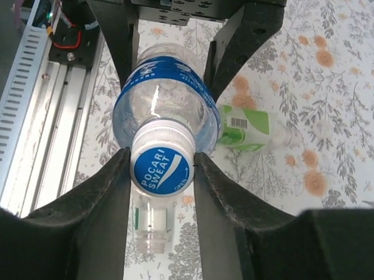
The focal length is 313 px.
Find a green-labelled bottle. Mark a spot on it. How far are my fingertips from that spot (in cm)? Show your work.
Where the fingertips would meet: at (163, 158), depth ≈ 14.9 cm
Green-labelled bottle: at (251, 127), depth ≈ 46.1 cm
Forward = object depth − fingertip depth = 46.1 − 14.9 = 31.2 cm
Right of the fingertips ≈ 12.7 cm
Down from the fingertips ≈ -0.5 cm
Total distance = √(forward² + right² + down²) = √(31.2² + 12.7² + (-0.5)²) = 33.7 cm
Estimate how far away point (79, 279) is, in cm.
6.3
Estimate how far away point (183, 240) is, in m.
0.438
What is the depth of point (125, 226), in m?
0.126
